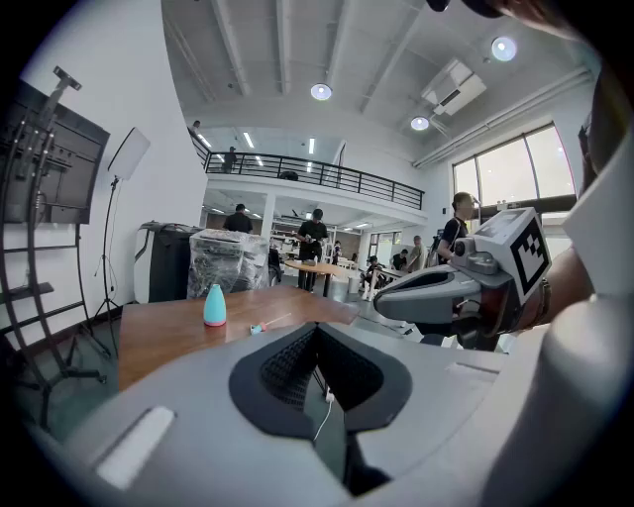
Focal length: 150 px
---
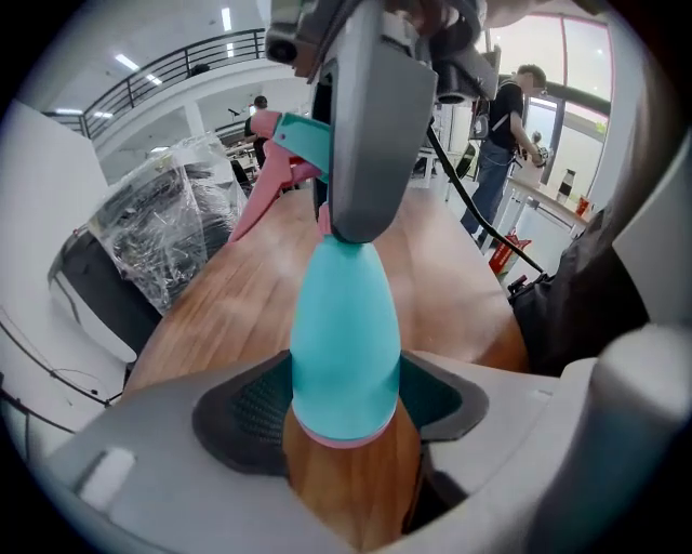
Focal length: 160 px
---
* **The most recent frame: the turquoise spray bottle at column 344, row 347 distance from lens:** 7 centimeters
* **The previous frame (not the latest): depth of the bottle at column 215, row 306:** 44 centimeters
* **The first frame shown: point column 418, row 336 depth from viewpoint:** 169 centimeters
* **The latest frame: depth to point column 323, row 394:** 7 centimeters
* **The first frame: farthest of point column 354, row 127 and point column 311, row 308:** Point column 354, row 127
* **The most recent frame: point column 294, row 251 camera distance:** 31 centimeters
